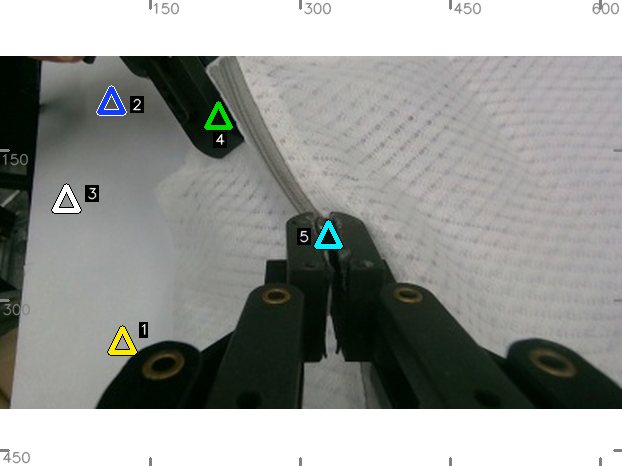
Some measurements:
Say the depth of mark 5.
~98 millimeters
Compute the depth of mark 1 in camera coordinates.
~151 millimeters
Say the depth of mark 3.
~205 millimeters
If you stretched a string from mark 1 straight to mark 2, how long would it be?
~184 millimeters
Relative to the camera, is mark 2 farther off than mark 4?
yes
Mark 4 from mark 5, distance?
~62 millimeters
